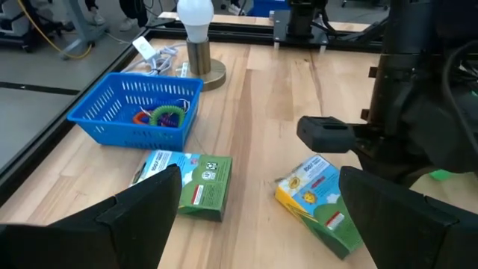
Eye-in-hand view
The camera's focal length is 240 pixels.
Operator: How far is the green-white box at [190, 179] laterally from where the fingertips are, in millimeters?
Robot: Approximately 68 millimeters left.
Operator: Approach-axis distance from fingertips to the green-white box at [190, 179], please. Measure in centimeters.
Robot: Still 14.5 centimeters.
